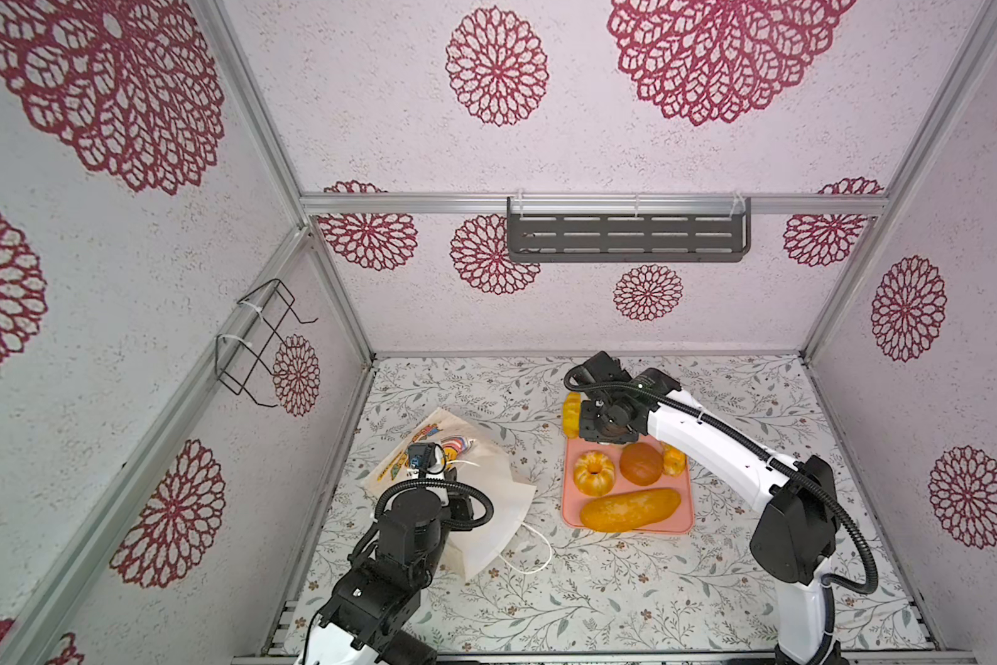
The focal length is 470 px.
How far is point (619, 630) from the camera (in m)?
0.814
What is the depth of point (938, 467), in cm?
86.6
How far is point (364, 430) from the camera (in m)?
1.091
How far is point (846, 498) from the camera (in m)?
0.974
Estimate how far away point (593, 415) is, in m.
0.793
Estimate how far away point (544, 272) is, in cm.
110.0
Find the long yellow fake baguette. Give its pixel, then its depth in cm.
(619, 513), 89.6 cm
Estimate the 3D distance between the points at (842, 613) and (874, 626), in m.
0.052
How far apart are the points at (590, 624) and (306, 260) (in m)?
0.951
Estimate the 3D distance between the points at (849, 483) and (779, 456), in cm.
60.3
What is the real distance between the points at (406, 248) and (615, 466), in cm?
66.9
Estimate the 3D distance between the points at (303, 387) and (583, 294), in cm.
66.2
